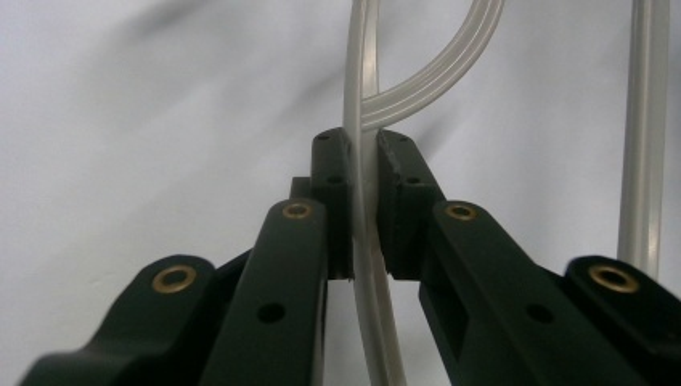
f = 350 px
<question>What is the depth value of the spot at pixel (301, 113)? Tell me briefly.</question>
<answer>From where the picture was taken, the spot at pixel (301, 113) is about 15.6 cm away.</answer>
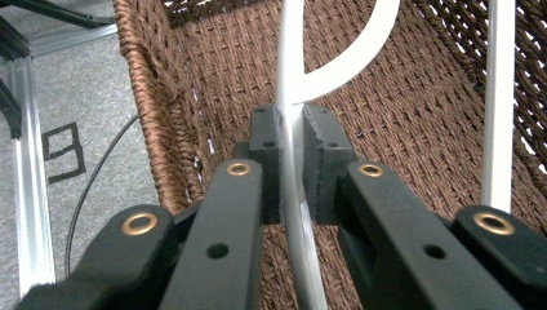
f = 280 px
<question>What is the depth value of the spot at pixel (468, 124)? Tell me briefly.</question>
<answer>From where the picture was taken, the spot at pixel (468, 124) is about 23.9 cm away.</answer>
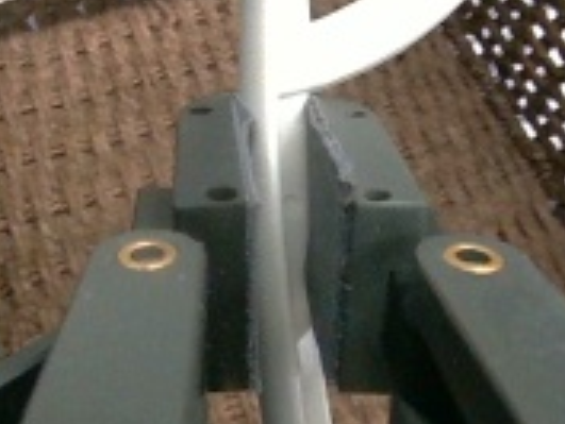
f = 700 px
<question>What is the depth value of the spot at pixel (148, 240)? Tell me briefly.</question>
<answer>From where the picture was taken, the spot at pixel (148, 240) is about 8.1 cm away.</answer>
